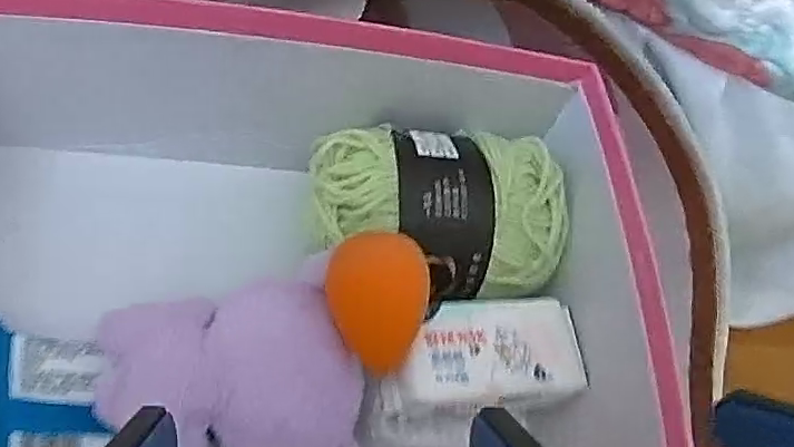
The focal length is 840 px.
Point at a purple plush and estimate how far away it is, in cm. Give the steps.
Pixel: (254, 366)
Edges: (97, 392), (362, 392)
Apparent size = 362 - 97 = 265 px
True size ~ 10.0 cm
Depth = focal length * true size / apparent size = 840 * 10.0 / 265 = 31.7 cm
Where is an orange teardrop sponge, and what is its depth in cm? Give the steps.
Pixel: (378, 280)
Edges: (378, 231), (378, 375)
Apparent size = 375 - 231 = 144 px
True size ~ 5.4 cm
Depth = focal length * true size / apparent size = 840 * 5.4 / 144 = 31.5 cm
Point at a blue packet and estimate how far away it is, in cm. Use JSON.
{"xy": [31, 386], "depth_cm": 30.5}
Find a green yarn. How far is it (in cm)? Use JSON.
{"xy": [353, 168], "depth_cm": 34.0}
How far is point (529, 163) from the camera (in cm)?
35.7
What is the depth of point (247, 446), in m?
0.305
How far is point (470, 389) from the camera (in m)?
0.319
